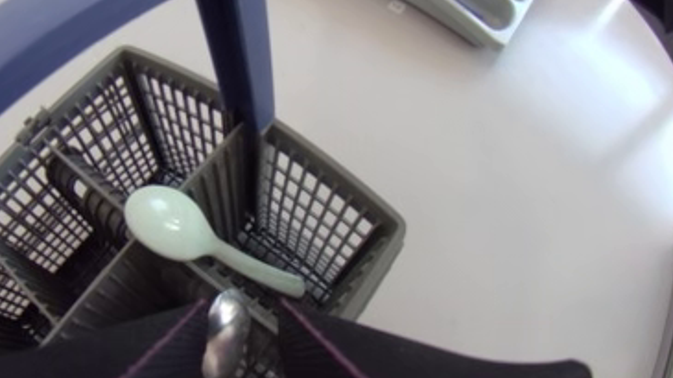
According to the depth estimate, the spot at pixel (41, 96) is 28 centimeters from the camera.
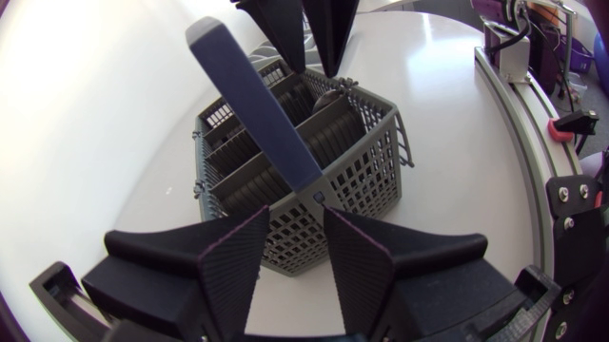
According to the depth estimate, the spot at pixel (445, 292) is 3 centimeters from the camera.
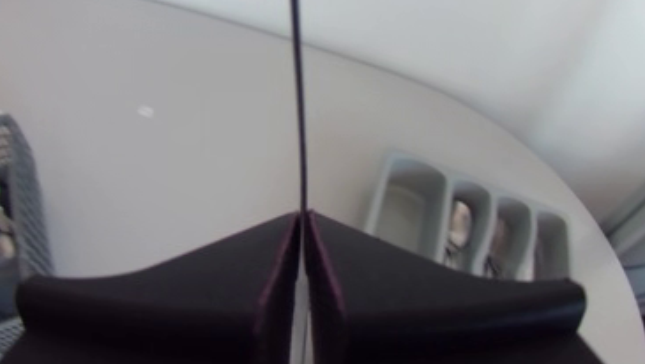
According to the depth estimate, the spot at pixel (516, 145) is 65 centimeters from the camera.
